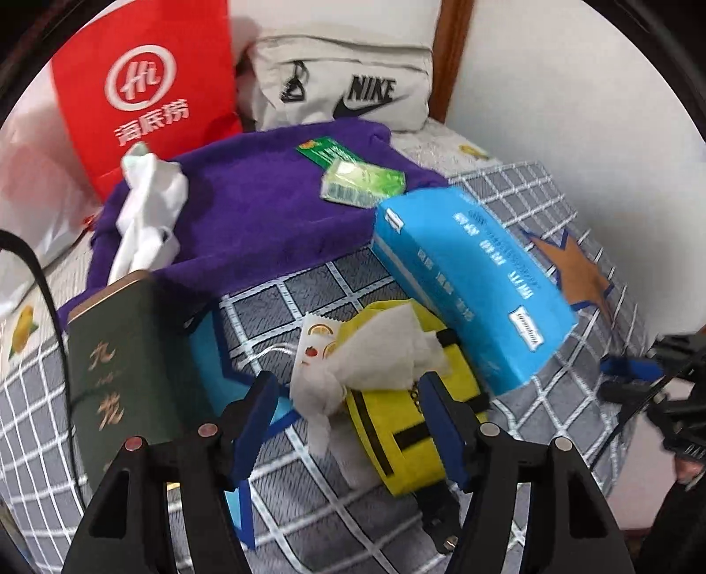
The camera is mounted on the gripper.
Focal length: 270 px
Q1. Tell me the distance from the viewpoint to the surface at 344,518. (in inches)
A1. 4.8 in

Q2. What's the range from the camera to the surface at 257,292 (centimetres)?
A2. 19.6 cm

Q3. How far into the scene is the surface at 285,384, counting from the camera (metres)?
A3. 0.164 m

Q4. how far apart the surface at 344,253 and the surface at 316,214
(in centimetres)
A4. 5.4 cm

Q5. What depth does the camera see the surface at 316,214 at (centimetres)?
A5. 24.0 cm

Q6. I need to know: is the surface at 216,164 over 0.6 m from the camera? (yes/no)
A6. no

